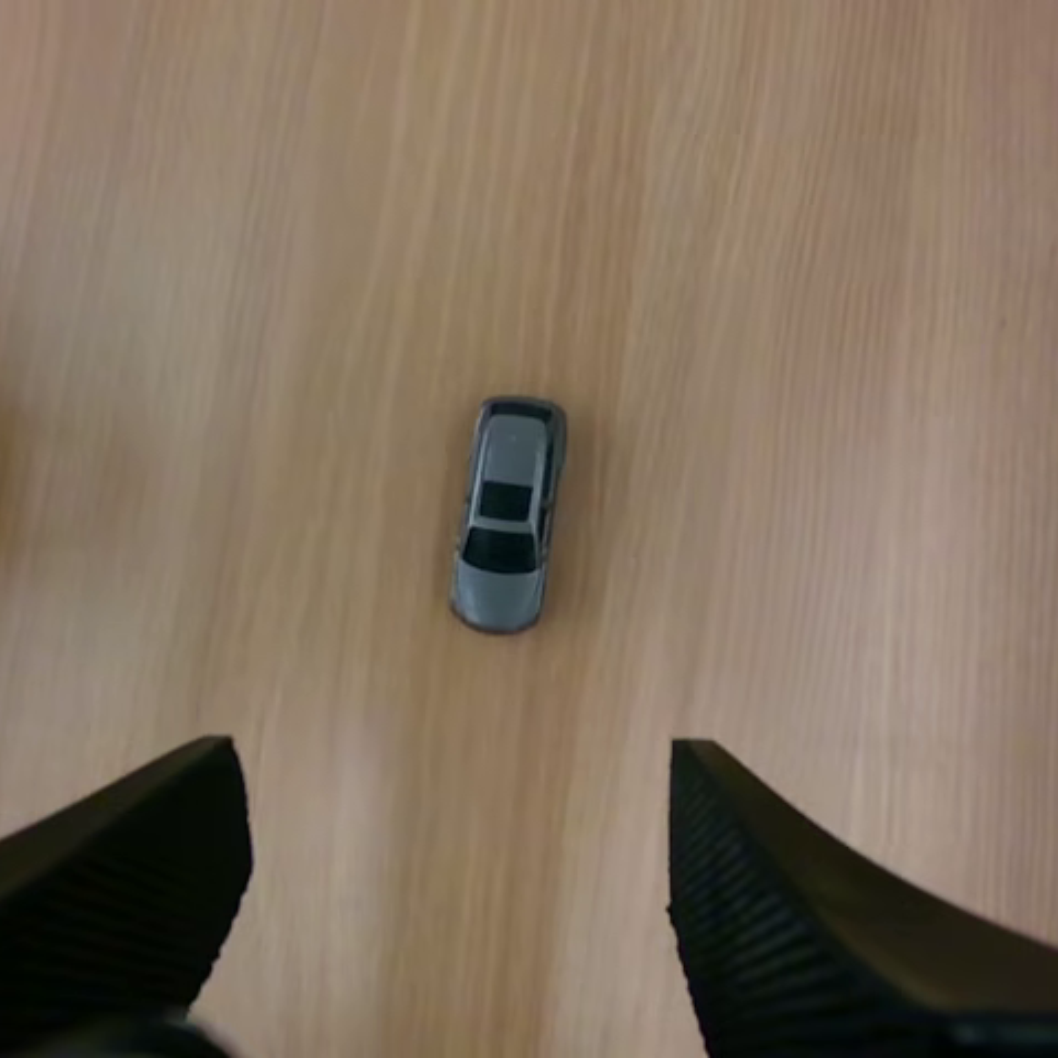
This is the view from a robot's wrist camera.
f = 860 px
* **width of the car (centimetres):** 2.4
* **the car length (centimetres):** 6.8
